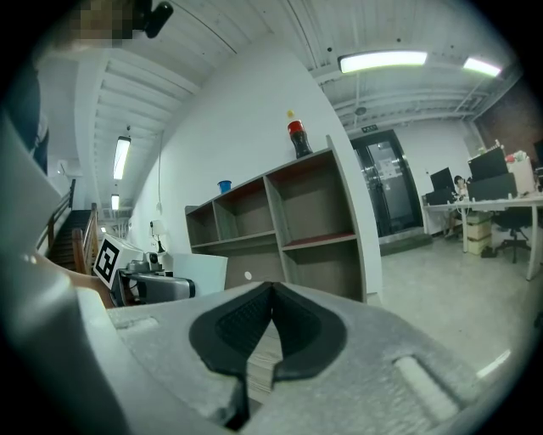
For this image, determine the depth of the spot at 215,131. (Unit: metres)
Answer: Around 0.789 metres.
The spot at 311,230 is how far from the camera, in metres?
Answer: 0.514 metres.
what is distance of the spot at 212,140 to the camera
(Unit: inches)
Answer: Around 31.5 inches.
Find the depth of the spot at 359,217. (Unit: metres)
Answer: I'd estimate 0.431 metres.
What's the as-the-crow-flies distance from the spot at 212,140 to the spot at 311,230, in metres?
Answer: 0.909 metres or so.
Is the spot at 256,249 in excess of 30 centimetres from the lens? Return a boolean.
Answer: true
